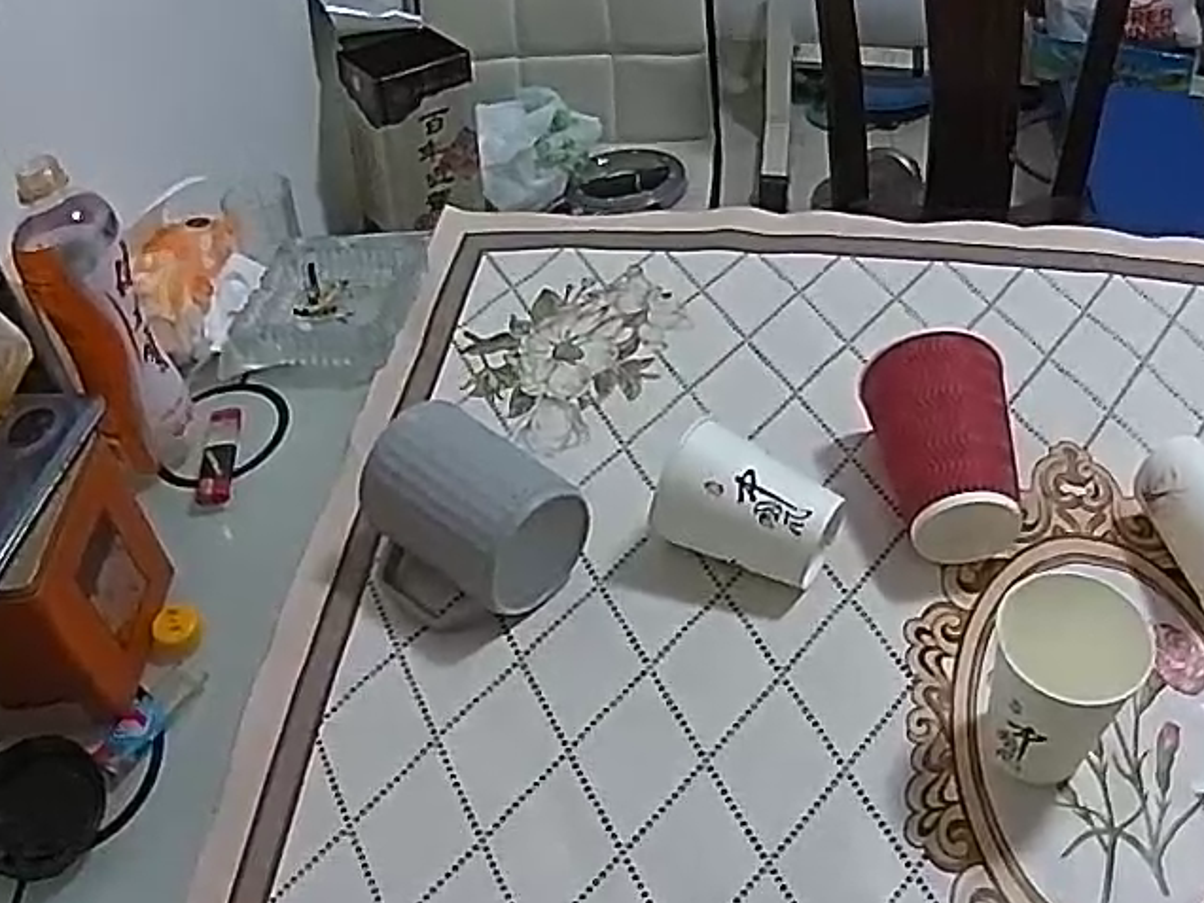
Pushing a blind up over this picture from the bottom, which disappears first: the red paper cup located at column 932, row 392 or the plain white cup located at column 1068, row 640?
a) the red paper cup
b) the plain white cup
b
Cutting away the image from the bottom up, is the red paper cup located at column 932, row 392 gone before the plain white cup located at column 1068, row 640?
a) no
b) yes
a
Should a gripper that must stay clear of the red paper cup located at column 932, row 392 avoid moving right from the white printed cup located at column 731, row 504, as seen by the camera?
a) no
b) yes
b
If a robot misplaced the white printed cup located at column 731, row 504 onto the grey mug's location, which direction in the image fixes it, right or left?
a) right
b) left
a
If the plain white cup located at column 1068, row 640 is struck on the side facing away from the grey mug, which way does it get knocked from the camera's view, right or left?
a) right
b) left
b
